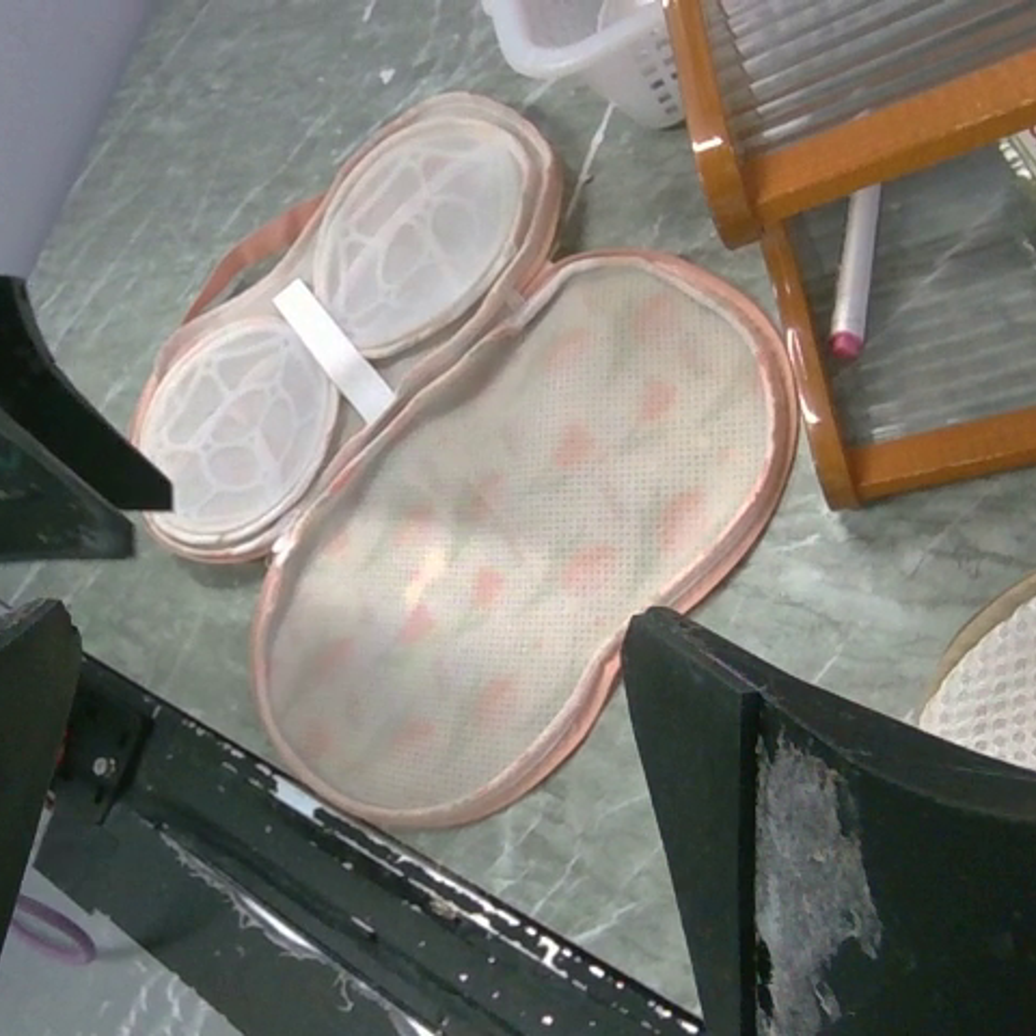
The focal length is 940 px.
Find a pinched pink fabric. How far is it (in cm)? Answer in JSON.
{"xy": [553, 497], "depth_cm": 45.5}
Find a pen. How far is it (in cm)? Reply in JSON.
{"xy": [847, 346], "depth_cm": 37.7}
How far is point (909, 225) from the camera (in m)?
0.400
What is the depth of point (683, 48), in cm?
28.0
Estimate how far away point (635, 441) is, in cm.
44.2
